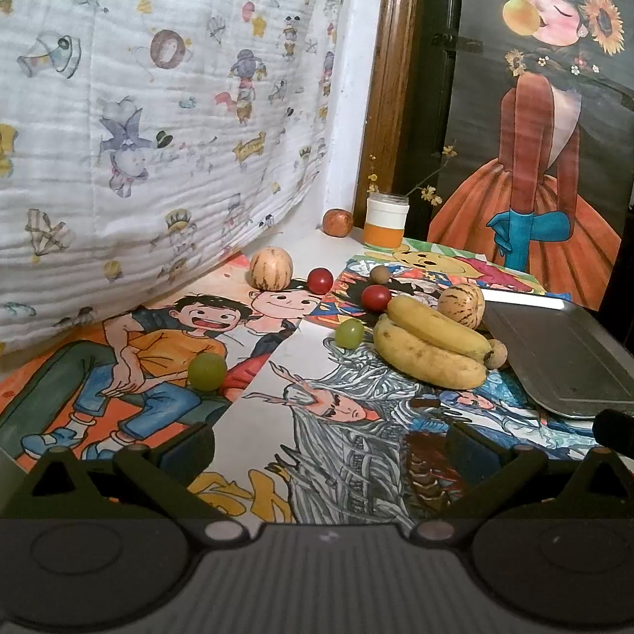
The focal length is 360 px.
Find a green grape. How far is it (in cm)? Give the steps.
Pixel: (208, 366)
Opposite edges: (207, 352), (207, 391)
Size in the image = 391 − 352 = 39 px
Physical size ≈ 2.6 cm
Depth = focal length × physical size ÷ size in the image = 360 × 2.6 ÷ 39 = 24.0 cm
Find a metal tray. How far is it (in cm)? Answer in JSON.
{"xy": [565, 360], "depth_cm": 34.9}
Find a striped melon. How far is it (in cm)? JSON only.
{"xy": [460, 302], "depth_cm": 35.9}
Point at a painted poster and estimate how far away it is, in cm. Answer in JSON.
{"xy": [549, 84], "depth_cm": 68.1}
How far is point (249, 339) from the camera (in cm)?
30.8
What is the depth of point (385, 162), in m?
0.72
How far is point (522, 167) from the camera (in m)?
0.82
